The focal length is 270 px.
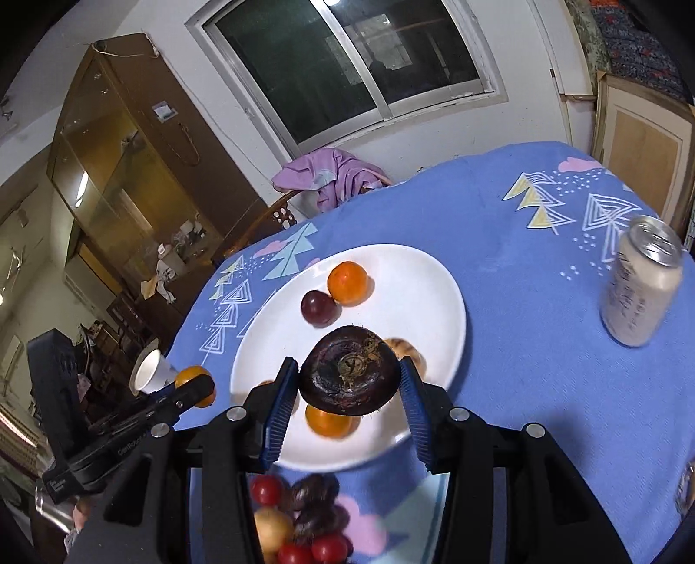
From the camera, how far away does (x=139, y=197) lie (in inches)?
40.62

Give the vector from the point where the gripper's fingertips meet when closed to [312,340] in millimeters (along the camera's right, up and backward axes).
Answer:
(-43, -15, -175)

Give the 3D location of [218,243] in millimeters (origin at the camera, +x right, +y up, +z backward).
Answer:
(-596, 239, -1102)

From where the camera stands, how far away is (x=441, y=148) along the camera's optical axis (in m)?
1.07

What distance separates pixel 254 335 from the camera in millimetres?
325

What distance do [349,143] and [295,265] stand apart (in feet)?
3.29

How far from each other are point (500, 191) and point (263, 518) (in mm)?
474

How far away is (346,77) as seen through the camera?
0.99 metres

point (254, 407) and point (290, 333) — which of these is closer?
point (254, 407)

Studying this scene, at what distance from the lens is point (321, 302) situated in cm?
29.3

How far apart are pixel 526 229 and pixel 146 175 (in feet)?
4.80

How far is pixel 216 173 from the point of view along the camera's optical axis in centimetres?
112.4

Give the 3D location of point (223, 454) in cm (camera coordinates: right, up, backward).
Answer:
(-3.4, -4.2, -5.6)

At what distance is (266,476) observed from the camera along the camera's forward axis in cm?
18.8

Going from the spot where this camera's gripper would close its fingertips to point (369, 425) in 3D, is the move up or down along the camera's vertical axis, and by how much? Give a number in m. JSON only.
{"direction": "down", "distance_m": 0.070}

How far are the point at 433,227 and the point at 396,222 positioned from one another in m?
0.06

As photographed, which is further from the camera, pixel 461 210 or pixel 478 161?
pixel 478 161

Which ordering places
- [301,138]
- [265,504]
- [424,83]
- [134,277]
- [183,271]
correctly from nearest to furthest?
[265,504], [424,83], [183,271], [301,138], [134,277]

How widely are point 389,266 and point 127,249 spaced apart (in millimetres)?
1913

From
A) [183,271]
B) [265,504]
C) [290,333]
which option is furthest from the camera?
[183,271]

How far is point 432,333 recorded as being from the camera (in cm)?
23.1

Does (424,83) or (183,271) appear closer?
(424,83)

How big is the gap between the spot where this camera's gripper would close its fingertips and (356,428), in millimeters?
106

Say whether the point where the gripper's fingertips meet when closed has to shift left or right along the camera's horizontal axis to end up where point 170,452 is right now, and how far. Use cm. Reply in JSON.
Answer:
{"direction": "left", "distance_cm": 5.3}

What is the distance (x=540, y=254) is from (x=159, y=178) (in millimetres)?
1408

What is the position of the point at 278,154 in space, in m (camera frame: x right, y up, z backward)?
(-0.379, 0.758, -1.253)

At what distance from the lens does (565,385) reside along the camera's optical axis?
0.482 ft
